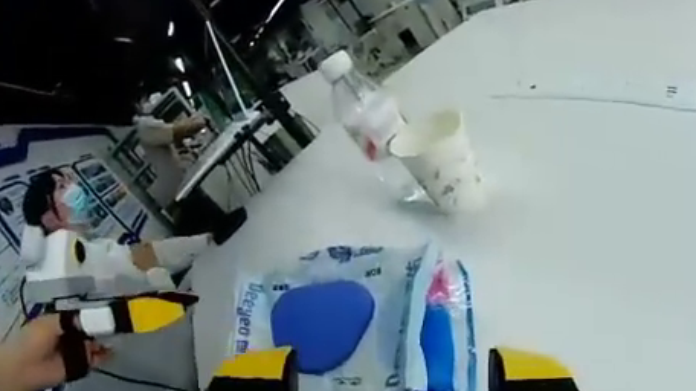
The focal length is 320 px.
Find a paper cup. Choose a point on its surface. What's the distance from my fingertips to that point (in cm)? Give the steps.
Where the fingertips would meet: pixel (412, 339), depth ~ 12.8 cm
Paper cup: pixel (435, 151), depth ~ 25.2 cm
Ahead = object depth - fingertip depth = 25.2 - 12.8 = 12.4 cm
Right of the fingertips ~ 2.9 cm
Down from the fingertips ~ -10.0 cm
Straight-line distance = sqrt(ahead**2 + right**2 + down**2) = sqrt(12.4**2 + 2.9**2 + (-10.0)**2) = 16.2 cm
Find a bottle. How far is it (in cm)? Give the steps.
Pixel: (364, 109)
Opposite edges: (354, 141), (399, 109)
Apparent size = sqrt((399 - 354)**2 + (141 - 109)**2) = 55 px
Actual size ~ 5.4 cm
Distance = focal length * actual size / apparent size = 320 * 5.4 / 55 = 31.4 cm
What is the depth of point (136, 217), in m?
3.099
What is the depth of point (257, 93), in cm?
74.7
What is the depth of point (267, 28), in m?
4.618
